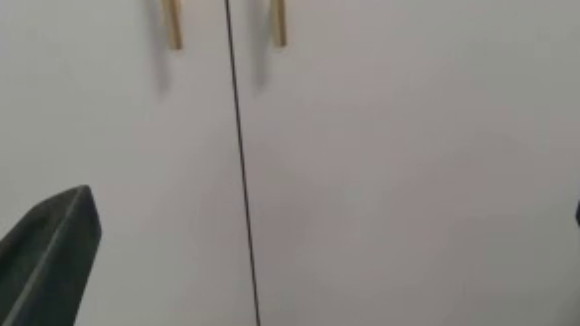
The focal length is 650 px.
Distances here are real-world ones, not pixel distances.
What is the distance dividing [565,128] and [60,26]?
0.44m

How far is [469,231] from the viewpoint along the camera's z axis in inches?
25.04

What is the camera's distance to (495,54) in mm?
544

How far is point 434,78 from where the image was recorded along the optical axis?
55.3 cm

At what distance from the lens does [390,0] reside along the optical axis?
520mm

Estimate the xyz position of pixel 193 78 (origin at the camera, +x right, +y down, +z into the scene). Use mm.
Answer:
(-80, -70, 549)

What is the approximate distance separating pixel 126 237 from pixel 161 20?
22.1 centimetres

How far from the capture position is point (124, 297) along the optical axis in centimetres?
66.9

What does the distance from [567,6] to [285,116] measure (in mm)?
245

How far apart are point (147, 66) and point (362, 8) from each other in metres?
0.18

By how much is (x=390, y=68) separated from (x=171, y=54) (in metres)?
0.18

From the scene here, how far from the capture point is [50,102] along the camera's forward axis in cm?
55.7

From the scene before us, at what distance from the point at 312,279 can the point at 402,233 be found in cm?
10.5

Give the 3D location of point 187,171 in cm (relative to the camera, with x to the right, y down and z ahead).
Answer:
(-9.3, 0.9, 59.5)

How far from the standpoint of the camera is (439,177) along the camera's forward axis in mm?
604

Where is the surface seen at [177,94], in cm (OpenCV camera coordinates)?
(-9.5, -5.7, 55.6)

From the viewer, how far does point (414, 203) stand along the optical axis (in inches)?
24.33

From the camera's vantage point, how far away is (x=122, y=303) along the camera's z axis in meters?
0.67
